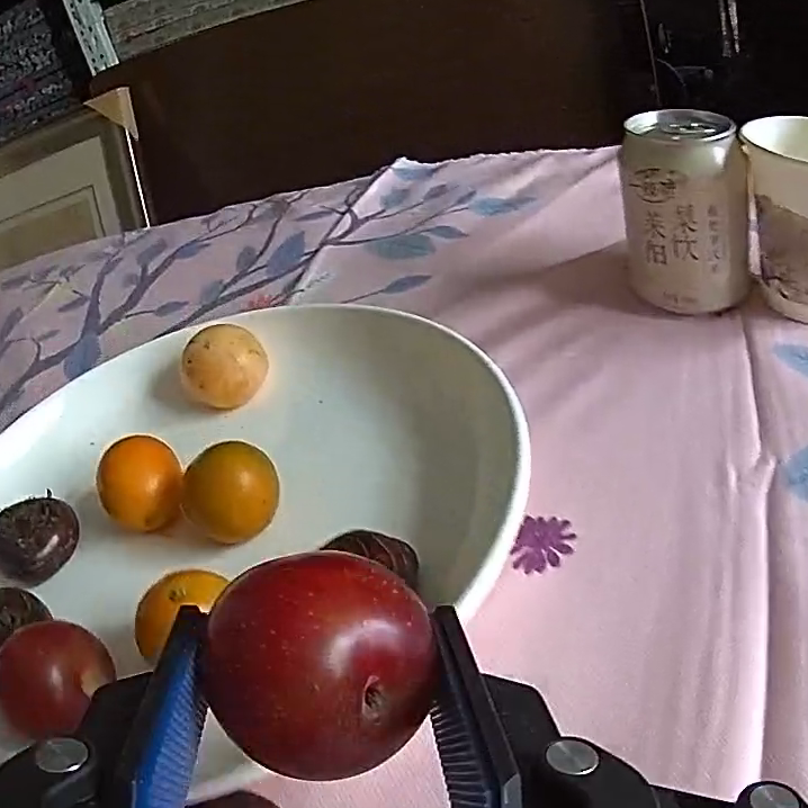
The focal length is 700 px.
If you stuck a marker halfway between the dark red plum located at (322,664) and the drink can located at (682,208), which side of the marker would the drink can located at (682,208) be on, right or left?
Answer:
Right
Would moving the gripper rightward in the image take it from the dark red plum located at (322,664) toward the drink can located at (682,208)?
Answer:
Yes
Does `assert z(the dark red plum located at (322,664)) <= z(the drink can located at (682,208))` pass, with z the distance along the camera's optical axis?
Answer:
Yes
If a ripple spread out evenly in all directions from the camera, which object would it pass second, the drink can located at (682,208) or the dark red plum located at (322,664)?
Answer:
The drink can
